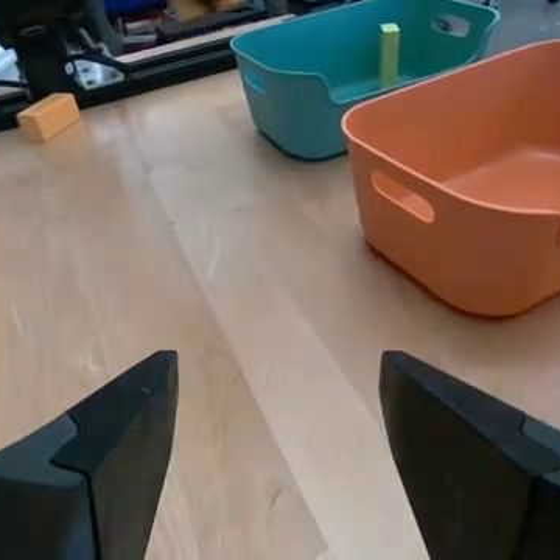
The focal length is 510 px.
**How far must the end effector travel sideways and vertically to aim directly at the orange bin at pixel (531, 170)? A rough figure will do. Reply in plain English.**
206 millimeters right and 5 millimeters up to line up with the orange bin at pixel (531, 170).

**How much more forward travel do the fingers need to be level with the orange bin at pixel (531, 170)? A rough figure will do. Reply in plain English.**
Around 274 millimeters to go.

